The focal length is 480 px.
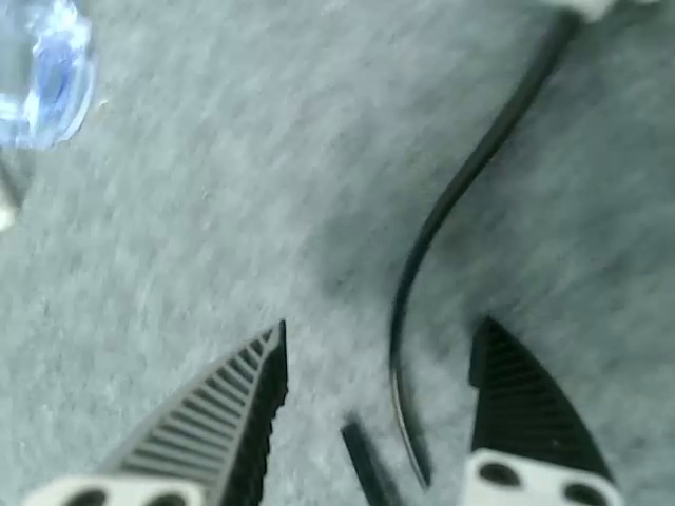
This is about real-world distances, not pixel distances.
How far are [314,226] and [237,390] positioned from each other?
0.07 metres

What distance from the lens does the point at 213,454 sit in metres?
0.08

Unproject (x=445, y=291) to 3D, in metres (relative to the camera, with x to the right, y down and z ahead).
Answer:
(0.037, 0.013, 0.148)

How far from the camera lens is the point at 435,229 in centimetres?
14.6

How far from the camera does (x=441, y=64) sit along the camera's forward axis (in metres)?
0.14

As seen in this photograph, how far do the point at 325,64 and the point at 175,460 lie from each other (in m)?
0.12

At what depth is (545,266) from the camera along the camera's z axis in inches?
5.25

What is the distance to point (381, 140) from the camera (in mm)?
149

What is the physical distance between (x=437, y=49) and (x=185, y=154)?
0.09 metres

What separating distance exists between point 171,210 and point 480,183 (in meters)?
0.11

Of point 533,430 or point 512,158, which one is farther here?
point 512,158

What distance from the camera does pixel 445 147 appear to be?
0.14 m

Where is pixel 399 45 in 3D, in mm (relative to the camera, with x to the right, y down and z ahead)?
(21, -60, 141)

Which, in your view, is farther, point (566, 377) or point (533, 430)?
point (566, 377)

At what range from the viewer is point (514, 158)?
0.439ft

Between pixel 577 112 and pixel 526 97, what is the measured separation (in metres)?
0.01

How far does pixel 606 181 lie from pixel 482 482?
0.09m

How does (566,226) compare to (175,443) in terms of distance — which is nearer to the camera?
(175,443)

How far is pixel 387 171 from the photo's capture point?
0.491ft

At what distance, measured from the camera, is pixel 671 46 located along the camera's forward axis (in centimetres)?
11.1

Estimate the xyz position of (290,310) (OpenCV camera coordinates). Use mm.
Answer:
(-13, 22, 171)
